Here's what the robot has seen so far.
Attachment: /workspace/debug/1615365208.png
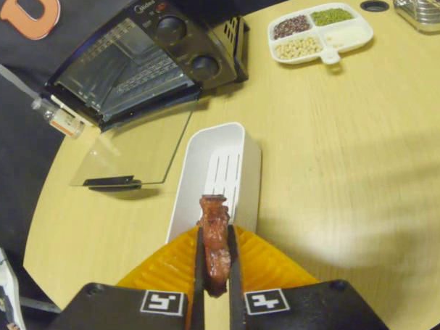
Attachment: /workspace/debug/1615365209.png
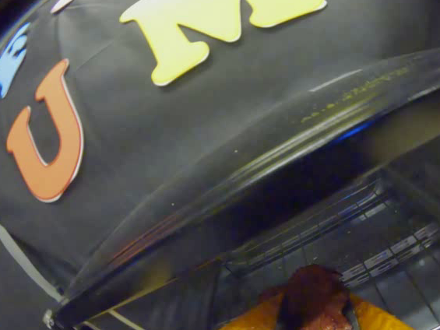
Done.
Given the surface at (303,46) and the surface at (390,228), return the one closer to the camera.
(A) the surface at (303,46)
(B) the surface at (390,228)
B
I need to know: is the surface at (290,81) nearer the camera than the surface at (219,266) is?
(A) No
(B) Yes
A
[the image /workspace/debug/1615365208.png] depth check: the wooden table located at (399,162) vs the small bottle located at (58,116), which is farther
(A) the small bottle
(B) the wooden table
A
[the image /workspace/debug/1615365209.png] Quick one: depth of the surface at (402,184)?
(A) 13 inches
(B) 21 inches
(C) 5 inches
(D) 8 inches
D
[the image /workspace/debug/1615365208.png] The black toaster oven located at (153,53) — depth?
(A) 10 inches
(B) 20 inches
B
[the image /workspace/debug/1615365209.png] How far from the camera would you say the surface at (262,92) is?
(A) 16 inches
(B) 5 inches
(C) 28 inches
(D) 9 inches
A
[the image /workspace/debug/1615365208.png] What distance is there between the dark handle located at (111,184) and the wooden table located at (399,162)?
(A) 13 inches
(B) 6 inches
A
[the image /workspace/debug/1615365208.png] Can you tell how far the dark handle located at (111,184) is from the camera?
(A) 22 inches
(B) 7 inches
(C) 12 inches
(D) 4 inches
C
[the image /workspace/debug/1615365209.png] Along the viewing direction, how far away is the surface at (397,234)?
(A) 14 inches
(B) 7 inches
B
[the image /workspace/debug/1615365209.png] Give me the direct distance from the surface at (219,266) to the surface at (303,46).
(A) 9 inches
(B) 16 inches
B
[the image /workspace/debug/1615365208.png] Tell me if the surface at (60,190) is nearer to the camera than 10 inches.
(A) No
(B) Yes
A
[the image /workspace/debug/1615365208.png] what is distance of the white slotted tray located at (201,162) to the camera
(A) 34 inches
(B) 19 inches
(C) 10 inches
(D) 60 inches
C
